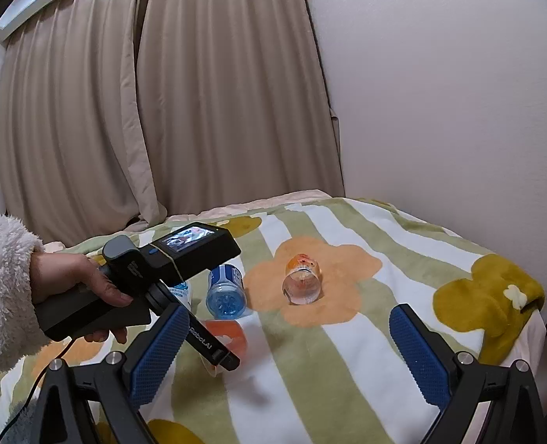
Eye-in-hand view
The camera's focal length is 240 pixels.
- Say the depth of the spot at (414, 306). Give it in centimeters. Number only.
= 29.6
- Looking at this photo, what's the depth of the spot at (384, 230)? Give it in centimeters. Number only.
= 54.0
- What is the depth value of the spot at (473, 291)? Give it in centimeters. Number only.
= 25.9
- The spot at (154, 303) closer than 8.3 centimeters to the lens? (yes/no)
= no
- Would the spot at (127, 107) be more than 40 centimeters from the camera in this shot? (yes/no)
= yes
